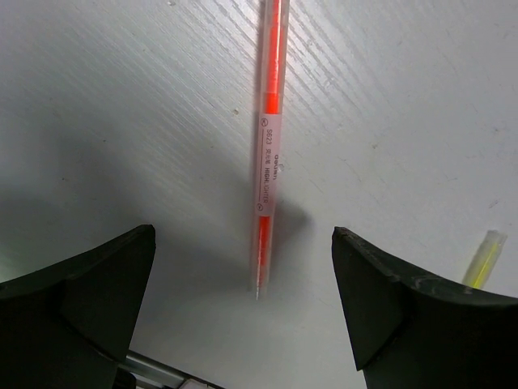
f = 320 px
Does the thin red-orange pen seen at (269, 154) lie closer than 5 cm to the tips of the claw? Reply YES or NO. YES
